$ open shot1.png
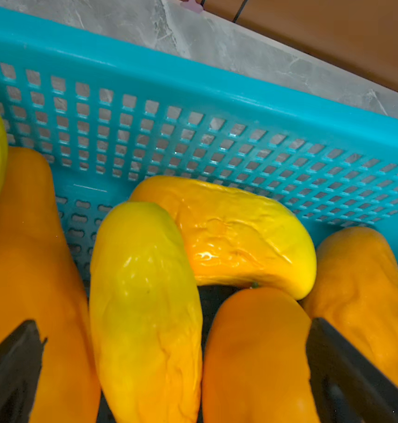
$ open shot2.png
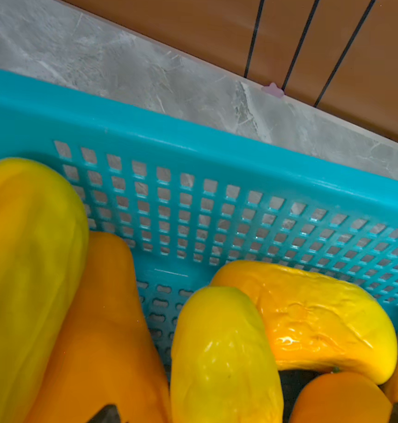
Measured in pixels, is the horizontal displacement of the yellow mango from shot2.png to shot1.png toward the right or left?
Left.
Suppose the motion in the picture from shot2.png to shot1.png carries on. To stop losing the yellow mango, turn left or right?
Left.
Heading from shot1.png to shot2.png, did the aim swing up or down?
Up.
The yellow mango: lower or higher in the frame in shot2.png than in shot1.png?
Lower.
